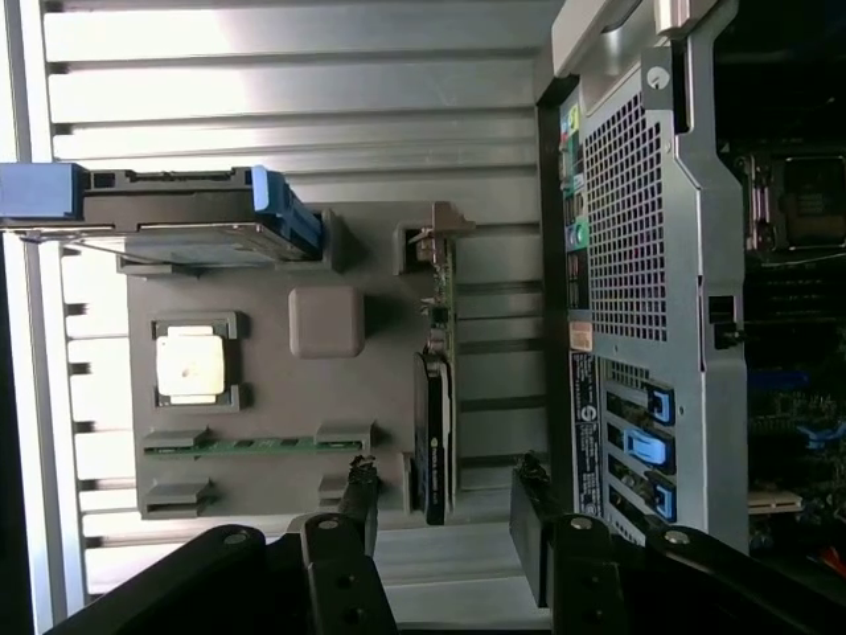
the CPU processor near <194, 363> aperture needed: 4.9 cm
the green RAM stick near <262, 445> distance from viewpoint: 33.5 cm
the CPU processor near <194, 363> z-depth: 33.0 cm
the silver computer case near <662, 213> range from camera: 21.4 cm
